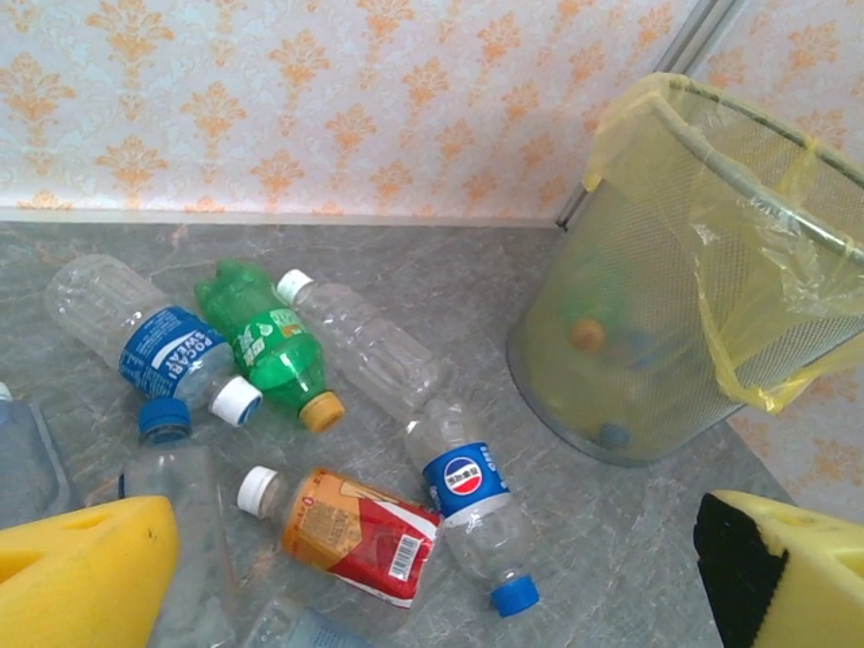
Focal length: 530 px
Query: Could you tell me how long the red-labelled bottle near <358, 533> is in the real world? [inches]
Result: 5.2 in
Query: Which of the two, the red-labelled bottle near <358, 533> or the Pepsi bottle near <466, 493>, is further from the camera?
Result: the Pepsi bottle
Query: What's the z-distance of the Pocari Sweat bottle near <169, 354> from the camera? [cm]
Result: 35.2 cm
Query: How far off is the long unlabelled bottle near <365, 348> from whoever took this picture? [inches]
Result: 17.1 in
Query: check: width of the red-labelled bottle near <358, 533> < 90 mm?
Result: yep
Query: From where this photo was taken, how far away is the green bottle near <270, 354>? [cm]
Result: 39.1 cm
